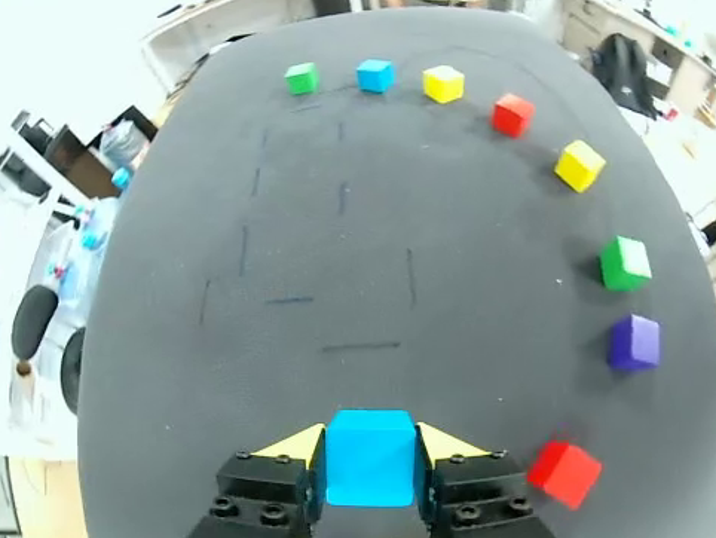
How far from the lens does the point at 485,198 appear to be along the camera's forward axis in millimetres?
235

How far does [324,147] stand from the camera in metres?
0.288

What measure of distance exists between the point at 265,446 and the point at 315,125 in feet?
0.983

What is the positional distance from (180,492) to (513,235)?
324mm

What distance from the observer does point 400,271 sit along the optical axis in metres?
0.216

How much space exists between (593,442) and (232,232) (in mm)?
325

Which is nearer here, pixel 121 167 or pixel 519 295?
pixel 519 295

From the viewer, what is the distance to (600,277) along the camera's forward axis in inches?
7.46

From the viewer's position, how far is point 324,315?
8.28 inches

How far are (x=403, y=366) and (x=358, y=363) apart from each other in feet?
0.093

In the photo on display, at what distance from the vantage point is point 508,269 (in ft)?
0.671

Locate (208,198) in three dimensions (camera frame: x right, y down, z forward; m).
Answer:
(-0.150, -0.075, 0.286)

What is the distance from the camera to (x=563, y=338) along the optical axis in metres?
0.176

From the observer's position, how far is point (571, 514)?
0.390 feet

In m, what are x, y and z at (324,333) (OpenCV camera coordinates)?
(-0.022, 0.043, 0.205)

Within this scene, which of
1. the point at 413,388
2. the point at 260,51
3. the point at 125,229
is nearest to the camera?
the point at 413,388

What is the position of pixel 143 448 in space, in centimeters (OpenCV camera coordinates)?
(-18.3, 14.0, 18.3)

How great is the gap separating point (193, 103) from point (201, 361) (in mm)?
424

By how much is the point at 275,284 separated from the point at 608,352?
25.1cm

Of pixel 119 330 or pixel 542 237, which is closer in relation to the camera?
pixel 542 237

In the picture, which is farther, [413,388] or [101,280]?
[101,280]

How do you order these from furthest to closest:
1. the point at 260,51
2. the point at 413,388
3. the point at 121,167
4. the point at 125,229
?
1. the point at 121,167
2. the point at 260,51
3. the point at 125,229
4. the point at 413,388

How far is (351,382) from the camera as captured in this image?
0.614 ft
